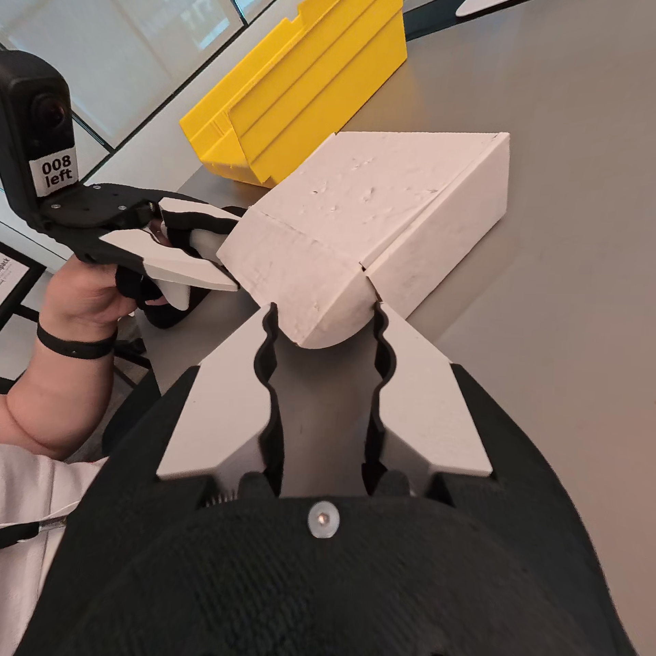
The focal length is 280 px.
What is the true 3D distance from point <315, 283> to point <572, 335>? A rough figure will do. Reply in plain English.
I'd say 13 cm.
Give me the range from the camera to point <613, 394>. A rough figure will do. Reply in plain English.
It's 11 cm away.
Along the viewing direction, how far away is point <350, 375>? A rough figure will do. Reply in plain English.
Close to 18 cm.
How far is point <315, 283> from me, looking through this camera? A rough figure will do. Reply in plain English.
The depth is 15 cm.
